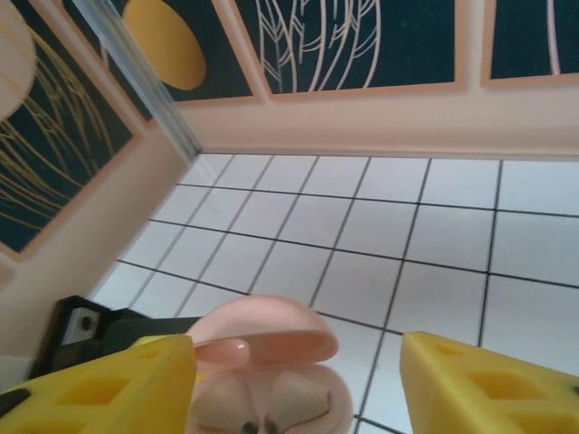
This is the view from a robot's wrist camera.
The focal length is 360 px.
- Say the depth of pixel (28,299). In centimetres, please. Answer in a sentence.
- Seen from the camera, pixel (28,299) lies at a depth of 60.3 centimetres.
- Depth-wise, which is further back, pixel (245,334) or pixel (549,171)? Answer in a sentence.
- Looking at pixel (245,334) and pixel (549,171), the one further back is pixel (549,171).
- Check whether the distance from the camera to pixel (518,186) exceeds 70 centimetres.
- No.
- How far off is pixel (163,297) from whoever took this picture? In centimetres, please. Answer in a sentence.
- The z-distance from the camera to pixel (163,297) is 56.9 centimetres.
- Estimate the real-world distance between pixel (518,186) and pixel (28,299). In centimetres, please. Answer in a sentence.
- The 3D distance between pixel (518,186) and pixel (28,299) comes to 78.9 centimetres.
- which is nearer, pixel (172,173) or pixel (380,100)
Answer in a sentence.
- In the comparison between pixel (172,173) and pixel (380,100), the closer to the camera is pixel (380,100).
